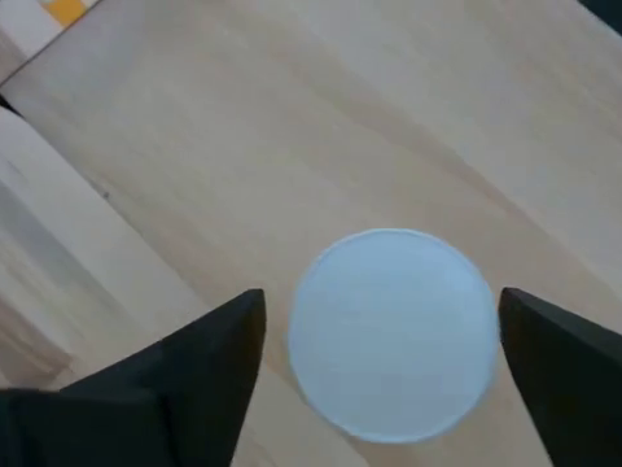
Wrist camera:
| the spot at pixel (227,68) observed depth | 17.4 cm |
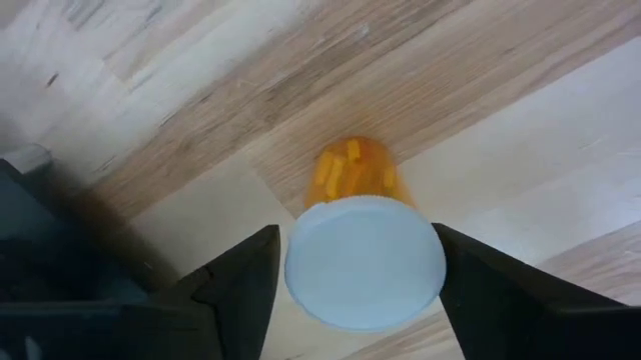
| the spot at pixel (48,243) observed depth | 14.0 cm |
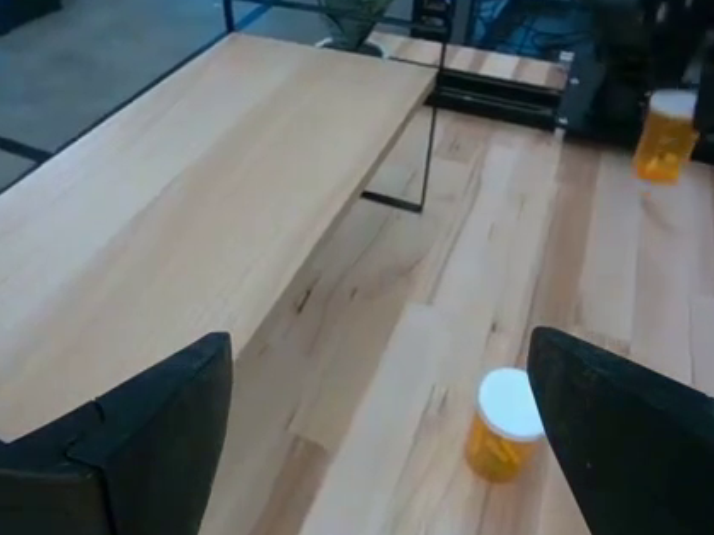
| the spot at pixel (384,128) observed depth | 38.6 cm |
